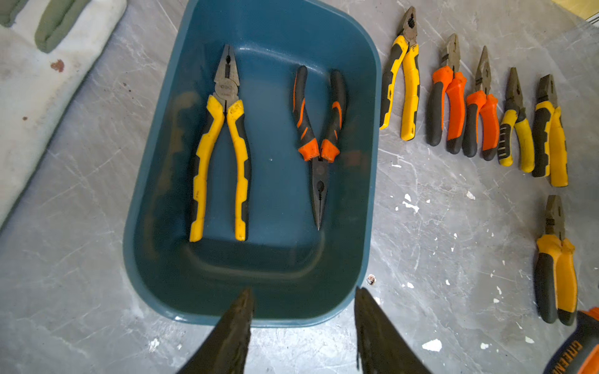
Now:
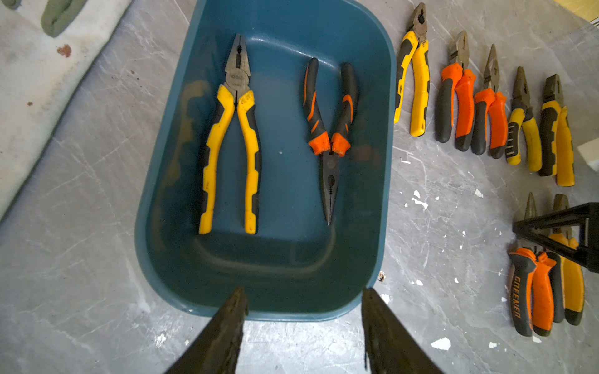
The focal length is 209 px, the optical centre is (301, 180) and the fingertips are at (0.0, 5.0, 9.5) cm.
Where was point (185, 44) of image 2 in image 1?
[173, 56]
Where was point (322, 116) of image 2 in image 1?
[311, 122]
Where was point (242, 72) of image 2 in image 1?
[231, 82]
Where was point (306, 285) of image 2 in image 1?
[294, 289]
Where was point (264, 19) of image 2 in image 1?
[252, 29]
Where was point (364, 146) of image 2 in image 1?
[353, 152]
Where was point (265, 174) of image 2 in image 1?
[255, 182]
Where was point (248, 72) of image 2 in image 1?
[237, 82]
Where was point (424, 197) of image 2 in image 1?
[415, 200]
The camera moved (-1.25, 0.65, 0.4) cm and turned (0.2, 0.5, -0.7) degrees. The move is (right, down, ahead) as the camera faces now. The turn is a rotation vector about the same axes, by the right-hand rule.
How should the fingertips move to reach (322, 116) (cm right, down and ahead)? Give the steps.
Same point in image 1: (311, 122)
Lens distortion: small
With the camera's turn undone = (311, 122) rotated by (-0.2, -0.5, 0.7) degrees = (310, 123)
Shift in x = 310 - 322 = -12 px
Pixels from centre = 310 - 301 = 9 px
Depth = (focal length * move right - pixels from centre * move ahead) / shift = (209 * (-1.25) - 9 * 0.4) / (-12) = (-261.25 - 3.6) / (-12) = -264.85 / (-12) = 22.1 cm
Right of the camera ≈ 2.2 cm
Down from the camera ≈ -6.4 cm
From the fingertips = (right, down, depth) - fingertips = (2.2, -6.4, 22.1) - (0.0, 5.0, 9.5) = (2.2, -11.4, 12.6) cm
Is that point where the fingertips would close? no
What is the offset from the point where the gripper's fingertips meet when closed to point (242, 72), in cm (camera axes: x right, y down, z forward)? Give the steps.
Same point in image 1: (231, 82)
Lens distortion: small
With the camera's turn undone = (231, 82) rotated by (-0.2, -0.5, 0.7) degrees = (230, 82)
Shift in x = 230 - 242 = -12 px
Pixels from centre = 230 - 301 = -71 px
Depth = (focal length * move right - pixels from centre * move ahead) / shift = (209 * (-1.25) - (-71) * 0.4) / (-12) = (-261.25 - (-28.4)) / (-12) = -232.85 / (-12) = 19.4 cm
Right of the camera ≈ -5.5 cm
Down from the camera ≈ -9.4 cm
From the fingertips = (right, down, depth) - fingertips = (-5.5, -9.4, 19.4) - (0.0, 5.0, 9.5) = (-5.5, -14.4, 9.9) cm
Is that point where the fingertips would close? no
